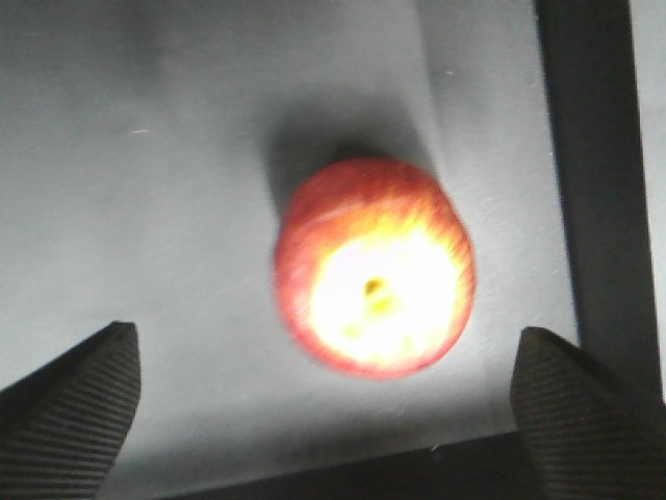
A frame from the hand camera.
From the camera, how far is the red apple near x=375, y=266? The camera sees the red apple near x=375, y=266 at a depth of 165 mm.
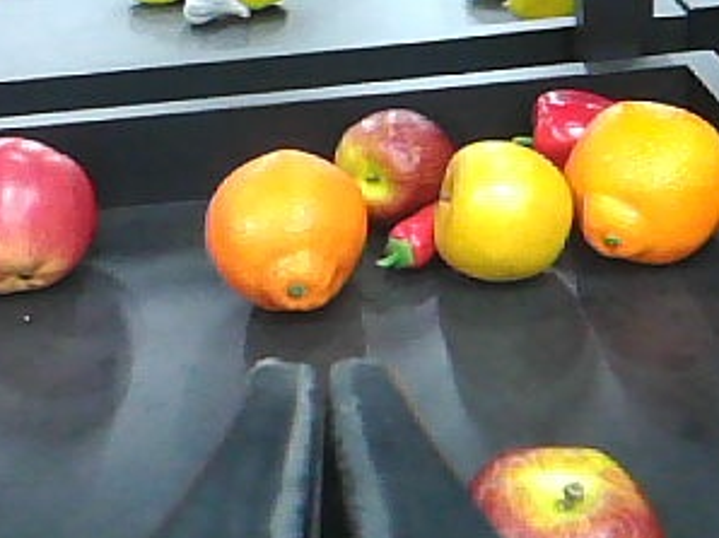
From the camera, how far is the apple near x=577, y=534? The camera sees the apple near x=577, y=534 at a depth of 419 mm.
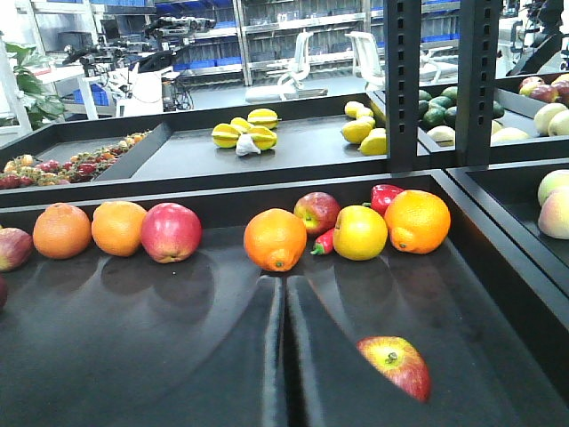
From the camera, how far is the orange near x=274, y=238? The camera sees the orange near x=274, y=238 at a depth of 638 mm.
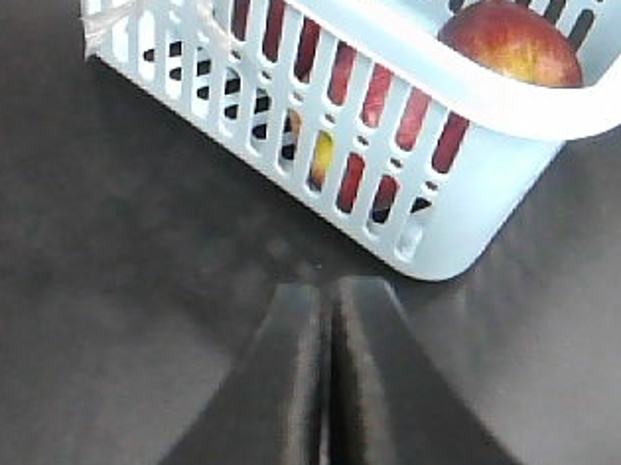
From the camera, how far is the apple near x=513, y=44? The camera sees the apple near x=513, y=44 at a depth of 440 mm.
